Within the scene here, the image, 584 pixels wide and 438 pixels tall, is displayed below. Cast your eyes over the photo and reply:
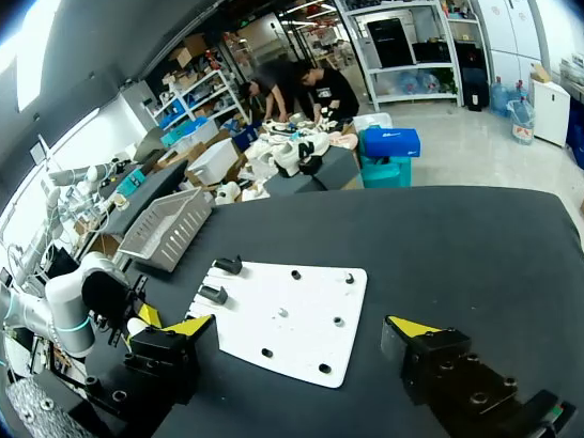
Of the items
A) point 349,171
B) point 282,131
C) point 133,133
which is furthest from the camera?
point 133,133

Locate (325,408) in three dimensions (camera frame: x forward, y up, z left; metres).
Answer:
(0.182, -0.209, -0.035)

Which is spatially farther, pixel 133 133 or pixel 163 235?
pixel 133 133

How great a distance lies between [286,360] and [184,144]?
288.3 centimetres

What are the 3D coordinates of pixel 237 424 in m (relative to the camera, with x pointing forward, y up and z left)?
(0.194, -0.264, 0.075)

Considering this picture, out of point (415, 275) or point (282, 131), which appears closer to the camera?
point (415, 275)

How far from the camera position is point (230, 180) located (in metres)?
1.804

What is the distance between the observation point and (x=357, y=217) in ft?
1.216

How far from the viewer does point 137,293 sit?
28.2 cm

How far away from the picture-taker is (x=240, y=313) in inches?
12.49

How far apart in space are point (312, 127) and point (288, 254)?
1.145 meters

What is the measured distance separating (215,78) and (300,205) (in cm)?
381.8

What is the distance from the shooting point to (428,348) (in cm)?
5.5

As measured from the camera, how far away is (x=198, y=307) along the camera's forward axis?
364 mm

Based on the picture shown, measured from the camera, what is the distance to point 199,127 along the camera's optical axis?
2.418 meters

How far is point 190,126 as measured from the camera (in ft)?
8.406

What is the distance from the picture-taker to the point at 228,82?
298.5 cm

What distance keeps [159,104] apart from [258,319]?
5661mm

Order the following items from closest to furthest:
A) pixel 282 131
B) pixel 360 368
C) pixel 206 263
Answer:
1. pixel 360 368
2. pixel 206 263
3. pixel 282 131

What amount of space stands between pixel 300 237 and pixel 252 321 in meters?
0.164

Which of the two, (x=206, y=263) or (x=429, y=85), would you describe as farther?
(x=429, y=85)

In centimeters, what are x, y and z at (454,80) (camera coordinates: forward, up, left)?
(183.4, 175.9, -193.1)

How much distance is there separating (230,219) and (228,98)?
3.537 m
